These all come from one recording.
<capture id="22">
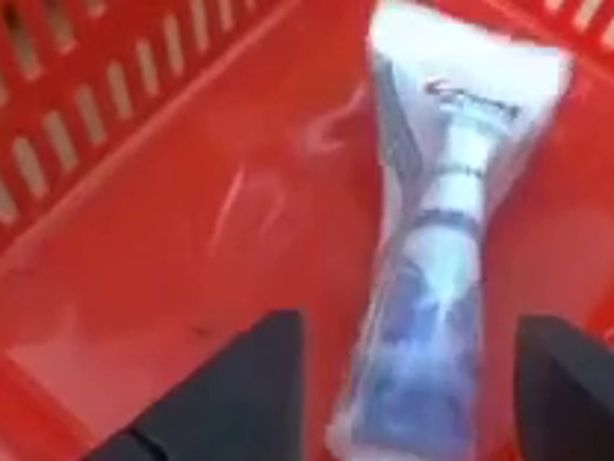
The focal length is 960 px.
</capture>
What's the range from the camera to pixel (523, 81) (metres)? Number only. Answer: 0.157
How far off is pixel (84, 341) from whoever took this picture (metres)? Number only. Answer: 0.158
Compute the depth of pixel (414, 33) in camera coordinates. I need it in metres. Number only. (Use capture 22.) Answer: 0.157
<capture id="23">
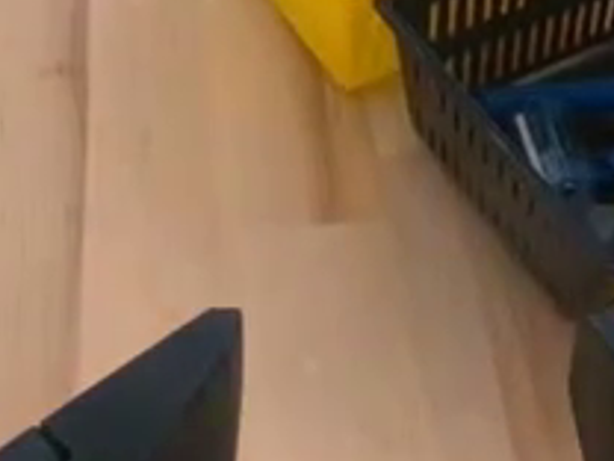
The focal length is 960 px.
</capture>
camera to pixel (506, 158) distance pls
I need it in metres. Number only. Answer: 0.255
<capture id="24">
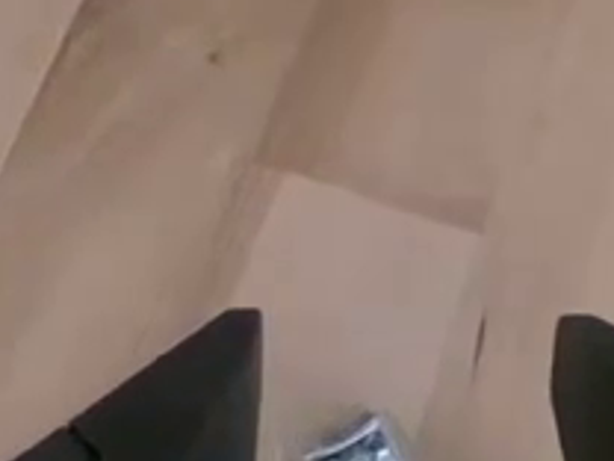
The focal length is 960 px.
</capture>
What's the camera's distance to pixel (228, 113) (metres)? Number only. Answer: 0.182
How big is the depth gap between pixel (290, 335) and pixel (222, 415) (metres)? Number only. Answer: 0.087
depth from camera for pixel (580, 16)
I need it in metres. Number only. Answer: 0.185
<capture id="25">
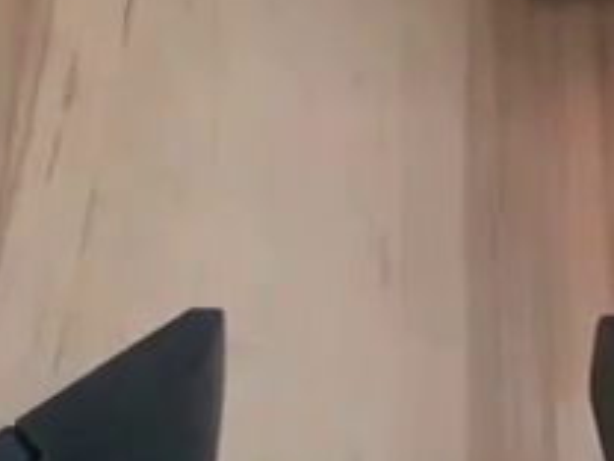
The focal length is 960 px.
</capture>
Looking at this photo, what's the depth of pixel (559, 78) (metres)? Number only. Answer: 0.264
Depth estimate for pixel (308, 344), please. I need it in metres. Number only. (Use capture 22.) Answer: 0.161
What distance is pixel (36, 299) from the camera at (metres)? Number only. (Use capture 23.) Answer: 0.273
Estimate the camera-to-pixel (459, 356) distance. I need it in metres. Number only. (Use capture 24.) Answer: 0.168
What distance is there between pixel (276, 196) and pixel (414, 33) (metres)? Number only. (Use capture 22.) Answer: 0.038
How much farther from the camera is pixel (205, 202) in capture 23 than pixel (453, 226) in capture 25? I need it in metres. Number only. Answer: 0.060
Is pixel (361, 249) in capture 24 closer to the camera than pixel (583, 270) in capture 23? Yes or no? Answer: yes
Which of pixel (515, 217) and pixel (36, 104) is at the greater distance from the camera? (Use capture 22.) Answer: pixel (515, 217)
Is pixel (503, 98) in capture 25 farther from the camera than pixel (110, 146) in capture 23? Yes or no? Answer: no
